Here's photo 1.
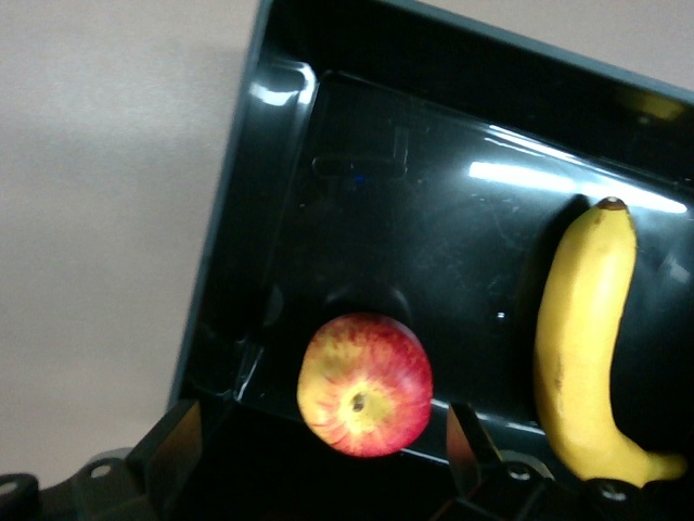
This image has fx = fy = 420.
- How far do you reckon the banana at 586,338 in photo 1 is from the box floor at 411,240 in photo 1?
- approximately 10.9 cm
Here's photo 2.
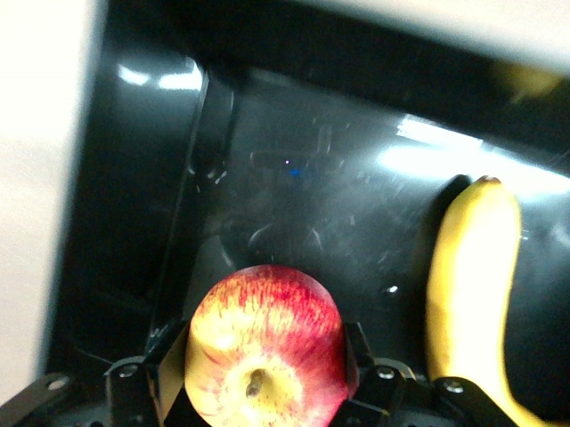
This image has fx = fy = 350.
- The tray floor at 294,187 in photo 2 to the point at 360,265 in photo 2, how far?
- approximately 6.6 cm
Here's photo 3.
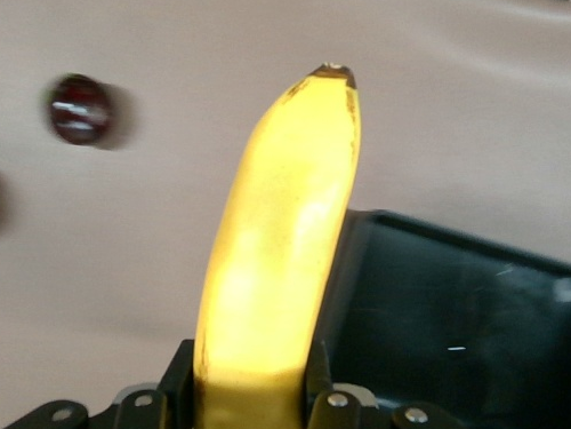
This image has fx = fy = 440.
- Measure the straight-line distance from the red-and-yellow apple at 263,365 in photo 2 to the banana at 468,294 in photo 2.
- approximately 11.9 cm
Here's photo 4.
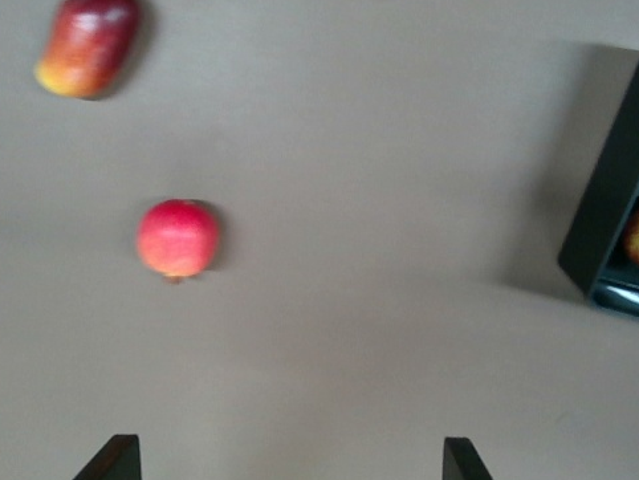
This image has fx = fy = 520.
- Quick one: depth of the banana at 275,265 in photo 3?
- approximately 11.9 cm
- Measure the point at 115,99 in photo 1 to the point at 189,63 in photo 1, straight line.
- approximately 5.0 cm
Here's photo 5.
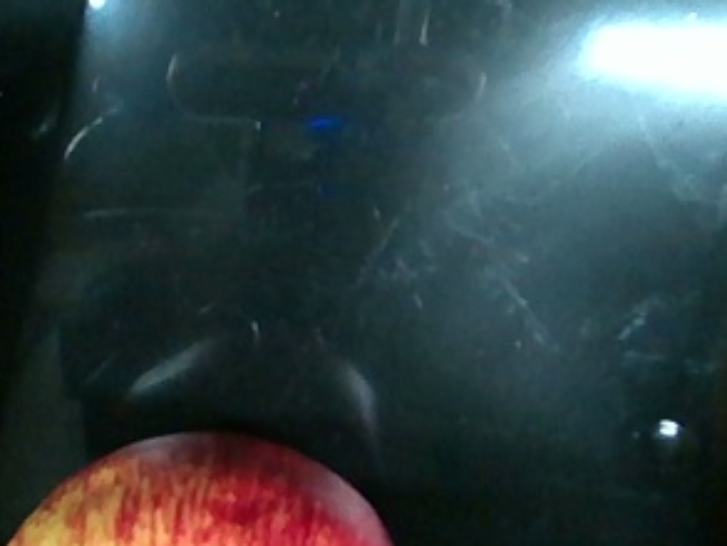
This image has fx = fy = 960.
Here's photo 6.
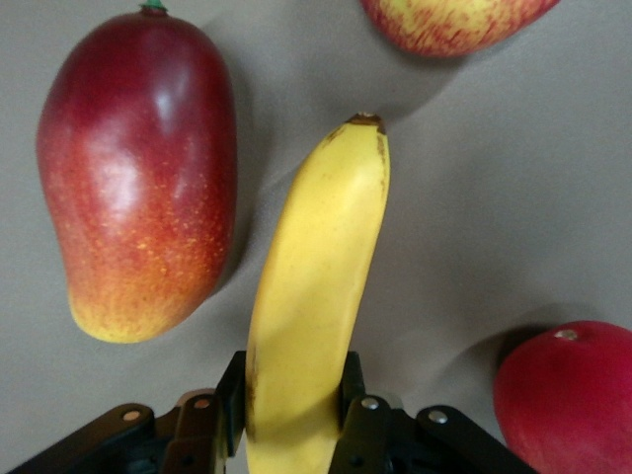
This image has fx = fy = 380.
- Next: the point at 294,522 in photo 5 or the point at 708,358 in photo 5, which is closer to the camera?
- the point at 294,522 in photo 5
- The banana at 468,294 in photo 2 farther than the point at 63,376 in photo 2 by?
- approximately 7.7 cm
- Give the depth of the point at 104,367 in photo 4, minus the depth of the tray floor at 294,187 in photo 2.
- 39.7 cm
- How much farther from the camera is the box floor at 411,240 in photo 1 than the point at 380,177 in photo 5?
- 7.7 cm
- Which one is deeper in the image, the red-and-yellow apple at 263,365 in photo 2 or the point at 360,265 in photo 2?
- the point at 360,265 in photo 2
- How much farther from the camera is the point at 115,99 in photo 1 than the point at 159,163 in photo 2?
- 5.9 cm
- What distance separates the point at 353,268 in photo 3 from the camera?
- approximately 44.2 cm
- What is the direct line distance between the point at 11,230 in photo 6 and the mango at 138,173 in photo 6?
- approximately 10.6 cm
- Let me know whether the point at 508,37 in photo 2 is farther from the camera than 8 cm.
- yes
